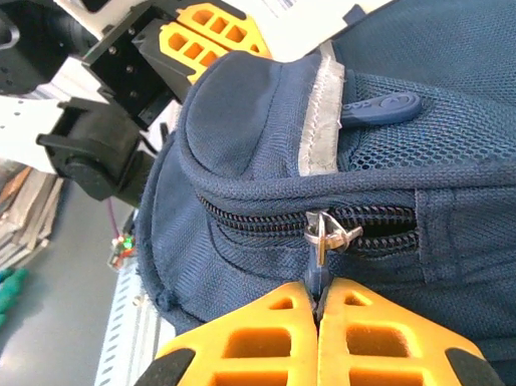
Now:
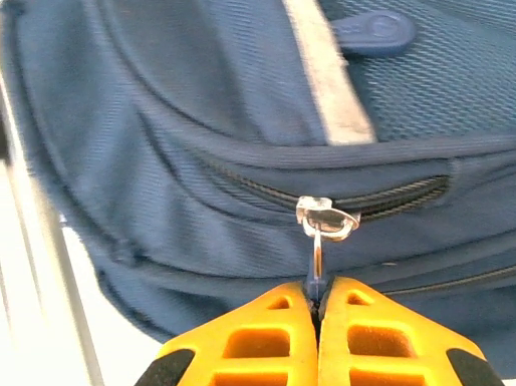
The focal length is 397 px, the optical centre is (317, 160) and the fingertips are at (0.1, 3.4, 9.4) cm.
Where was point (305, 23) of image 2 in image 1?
[321, 102]
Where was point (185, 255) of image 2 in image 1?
[206, 307]
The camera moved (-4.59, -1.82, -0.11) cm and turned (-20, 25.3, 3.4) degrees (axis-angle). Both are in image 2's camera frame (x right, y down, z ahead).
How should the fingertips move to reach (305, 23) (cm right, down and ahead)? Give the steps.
Match in image 1: (321, 102)
Lens distortion: small
Without the rotation = (321, 102) rotated by (20, -25.3, -3.4) degrees = (110, -67)
Parallax in x = 110 - 305 = -195 px
Pixels from centre = 110 - 317 = -207 px
Depth = (focal length * move right - pixels from centre * move ahead) / parallax = (397 * (-4.59) - (-207) * (-0.11)) / (-195) = (-1822.23 - 22.77) / (-195) = -1845 / (-195) = 9.5 cm
Right of the camera = (x - centre x) * depth / focal length = (305 - 317) * 9.5 / 397 = -0.3 cm
Down from the camera = (y - centre y) * depth / focal length = (23 - 160) * 9.5 / 397 = -3.3 cm
From the fingertips = (right, down, depth) - fingertips = (-0.3, -3.3, 9.5) - (0.1, 3.4, 9.4) = (-0.4, -6.7, 0.1) cm
Would the fingertips close on that exact spot? no
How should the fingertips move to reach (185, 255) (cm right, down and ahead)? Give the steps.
Match in image 1: (206, 307)
Lens distortion: small
Without the rotation = (206, 307) rotated by (20, -25.3, -3.4) degrees = (-1, 191)
Parallax in x = -1 - 185 = -186 px
Pixels from centre = -1 - 317 = -318 px
Depth = (focal length * move right - pixels from centre * move ahead) / parallax = (397 * (-4.59) - (-318) * (-0.11)) / (-186) = (-1822.23 - 34.98) / (-186) = -1857.21 / (-186) = 10.0 cm
Right of the camera = (x - centre x) * depth / focal length = (185 - 317) * 10.0 / 397 = -3.3 cm
Down from the camera = (y - centre y) * depth / focal length = (255 - 160) * 10.0 / 397 = 2.4 cm
From the fingertips = (right, down, depth) - fingertips = (-3.3, 2.4, 10.0) - (0.1, 3.4, 9.4) = (-3.4, -1.0, 0.6) cm
Would the fingertips close on that exact spot? maybe
